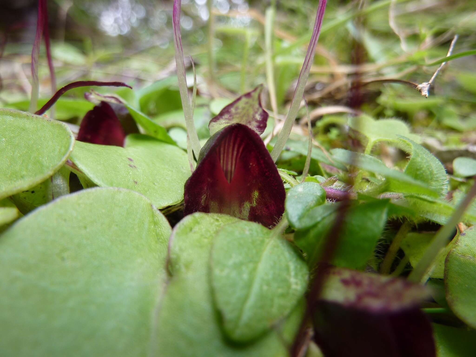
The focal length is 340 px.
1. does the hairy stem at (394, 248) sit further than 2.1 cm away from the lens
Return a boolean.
True
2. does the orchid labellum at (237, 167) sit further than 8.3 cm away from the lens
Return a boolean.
False
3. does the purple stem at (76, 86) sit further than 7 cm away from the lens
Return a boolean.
False
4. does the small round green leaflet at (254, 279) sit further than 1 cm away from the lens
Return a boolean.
True
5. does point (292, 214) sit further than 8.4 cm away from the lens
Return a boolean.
False
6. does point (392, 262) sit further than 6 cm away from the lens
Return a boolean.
False
